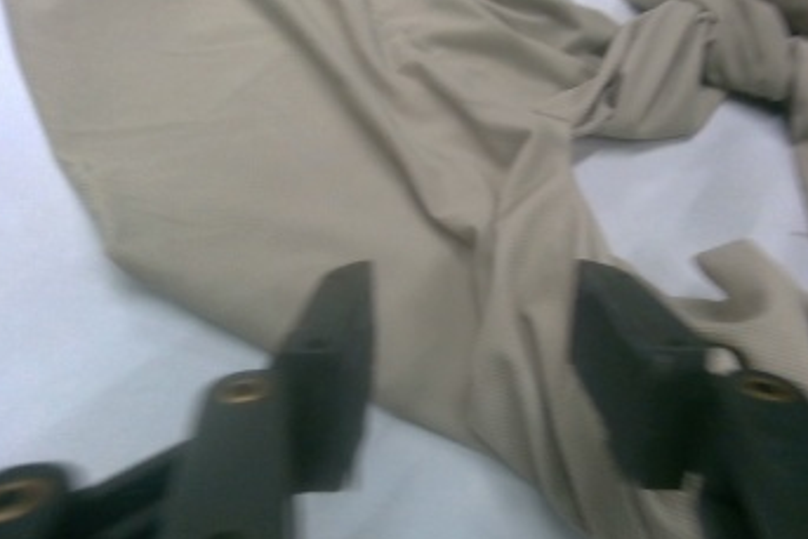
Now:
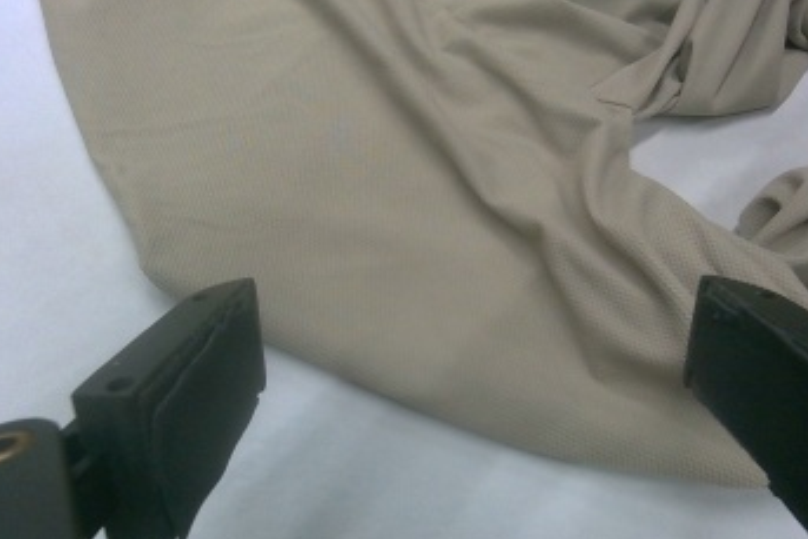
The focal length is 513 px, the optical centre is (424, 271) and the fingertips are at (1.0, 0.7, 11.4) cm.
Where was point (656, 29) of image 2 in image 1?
[590, 61]
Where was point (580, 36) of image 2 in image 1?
[524, 63]
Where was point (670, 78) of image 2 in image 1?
[603, 105]
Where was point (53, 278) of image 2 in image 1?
[17, 267]
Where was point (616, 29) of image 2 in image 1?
[555, 58]
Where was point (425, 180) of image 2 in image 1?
[377, 189]
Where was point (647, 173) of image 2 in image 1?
[578, 189]
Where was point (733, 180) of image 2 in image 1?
[656, 199]
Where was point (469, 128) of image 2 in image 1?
[421, 144]
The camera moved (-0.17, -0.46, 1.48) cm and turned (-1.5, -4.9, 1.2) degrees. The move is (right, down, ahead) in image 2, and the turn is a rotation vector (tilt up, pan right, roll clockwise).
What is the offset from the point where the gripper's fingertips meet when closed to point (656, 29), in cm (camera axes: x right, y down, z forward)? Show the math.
Same point in image 1: (590, 61)
Lens distortion: small
Without the rotation = (590, 61) rotated by (1.5, 4.9, -1.2) degrees = (637, 34)
Disparity in x = 637 - 656 = -19 px
Pixels from centre = 637 - 424 = 213 px
Depth = (focal length × move right - pixels from centre × move ahead) / disparity = (513 × (-0.17) - 213 × 1.48) / (-19) = (-87.21 - 315.24) / (-19) = -402.45 / (-19) = 21.2 cm
Right of the camera = (x - centre x) × depth / focal length = (656 - 424) × 21.2 / 513 = 9.6 cm
Down from the camera = (y - centre y) × depth / focal length = (29 - 271) × 21.2 / 513 = -10.0 cm
Offset = (right, down, depth) - fingertips = (9.6, -10.0, 21.2) - (1.0, 0.7, 11.4) = (8.6, -10.7, 9.8) cm
Is that point where the fingertips would close? no
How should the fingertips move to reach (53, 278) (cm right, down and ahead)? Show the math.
Same point in image 1: (17, 267)
Lens distortion: small
Without the rotation = (17, 267) rotated by (1.5, 4.9, -1.2) degrees = (84, 262)
Disparity in x = 84 - 53 = 31 px
Pixels from centre = 84 - 424 = -340 px
Depth = (focal length × move right - pixels from centre × move ahead) / disparity = (513 × (-0.17) - (-340) × 1.48) / 31 = (-87.21 - (-503.2)) / 31 = 415.99 / 31 = 13.4 cm
Right of the camera = (x - centre x) × depth / focal length = (53 - 424) × 13.4 / 513 = -9.7 cm
Down from the camera = (y - centre y) × depth / focal length = (278 - 271) × 13.4 / 513 = 0.2 cm
Offset = (right, down, depth) - fingertips = (-9.7, 0.2, 13.4) - (1.0, 0.7, 11.4) = (-10.7, -0.5, 2.0) cm
Is that point where the fingertips would close? no
